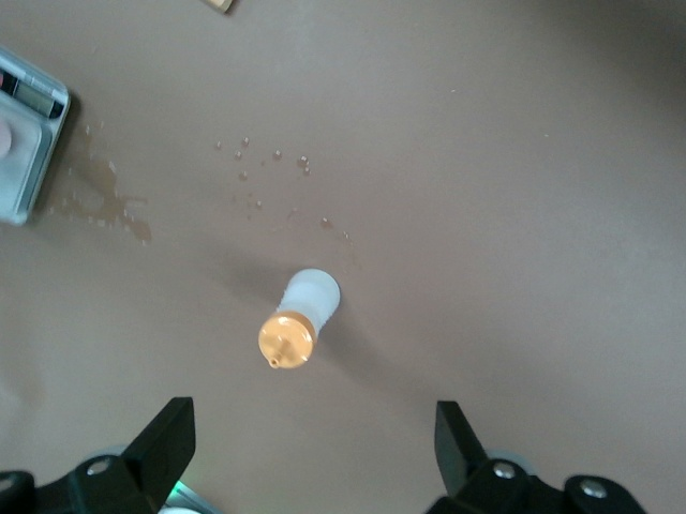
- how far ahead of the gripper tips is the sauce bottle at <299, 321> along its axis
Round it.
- 9 inches
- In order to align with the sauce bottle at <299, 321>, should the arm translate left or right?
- left
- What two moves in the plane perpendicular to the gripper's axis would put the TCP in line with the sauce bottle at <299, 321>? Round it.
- 1 inch left; 1 inch down
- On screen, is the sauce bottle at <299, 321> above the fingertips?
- yes
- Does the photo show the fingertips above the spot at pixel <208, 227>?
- no
